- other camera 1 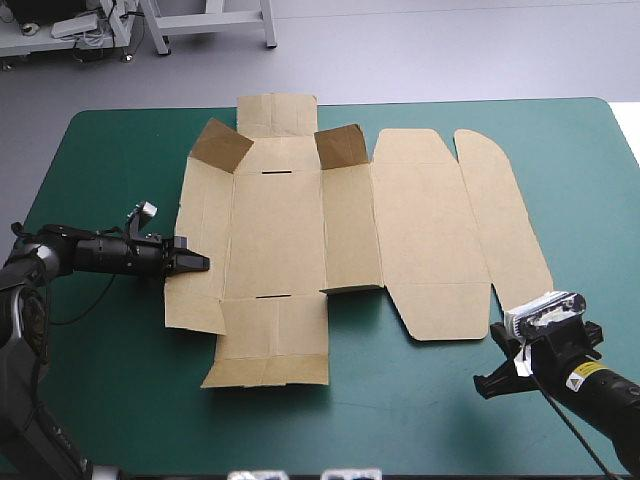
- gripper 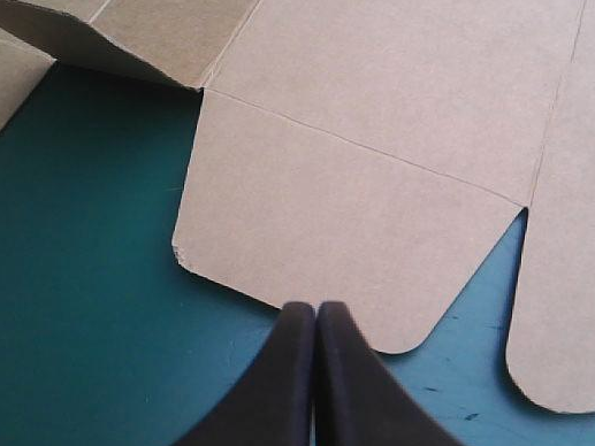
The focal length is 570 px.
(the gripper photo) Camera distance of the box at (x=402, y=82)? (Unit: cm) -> 32.0 cm.
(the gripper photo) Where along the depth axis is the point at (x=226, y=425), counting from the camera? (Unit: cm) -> 7.6 cm.
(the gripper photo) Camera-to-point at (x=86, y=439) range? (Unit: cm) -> 24.4 cm.
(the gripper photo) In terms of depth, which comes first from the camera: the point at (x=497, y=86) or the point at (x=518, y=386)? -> The point at (x=518, y=386).
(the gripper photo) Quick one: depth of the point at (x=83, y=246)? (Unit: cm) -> 28.3 cm.
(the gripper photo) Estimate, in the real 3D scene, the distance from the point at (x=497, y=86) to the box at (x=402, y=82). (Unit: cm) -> 5.4 cm.
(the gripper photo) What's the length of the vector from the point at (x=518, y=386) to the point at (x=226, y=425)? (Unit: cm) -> 20.1 cm.
